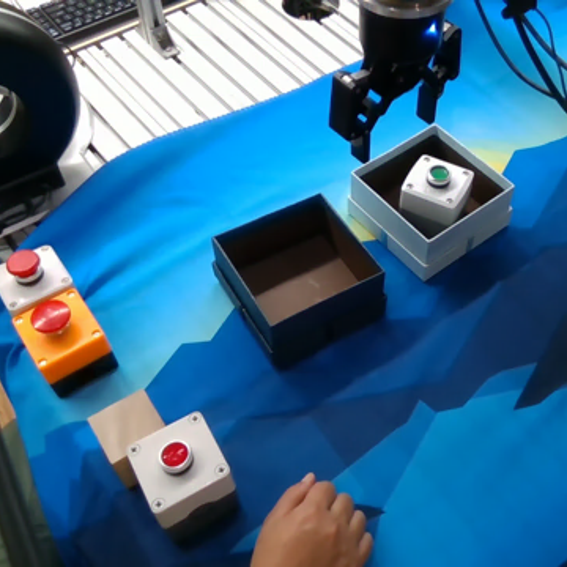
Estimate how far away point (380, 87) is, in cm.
66.5
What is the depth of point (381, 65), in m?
0.645
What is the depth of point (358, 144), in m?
0.701
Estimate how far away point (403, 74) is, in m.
0.660
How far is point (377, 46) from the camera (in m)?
0.629
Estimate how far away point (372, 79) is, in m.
0.652
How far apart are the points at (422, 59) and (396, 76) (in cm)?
3.4
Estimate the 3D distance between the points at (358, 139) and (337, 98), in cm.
5.3
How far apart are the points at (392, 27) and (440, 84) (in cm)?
12.4
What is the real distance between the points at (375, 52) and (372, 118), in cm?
6.7
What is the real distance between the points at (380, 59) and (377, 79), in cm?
1.9
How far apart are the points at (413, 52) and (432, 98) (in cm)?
11.2
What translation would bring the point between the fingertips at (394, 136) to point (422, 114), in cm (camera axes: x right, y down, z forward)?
3.0, -2.6, 1.7
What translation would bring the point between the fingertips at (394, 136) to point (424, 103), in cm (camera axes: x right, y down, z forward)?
3.1, -3.5, 0.5
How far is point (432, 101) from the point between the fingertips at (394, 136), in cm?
5.1
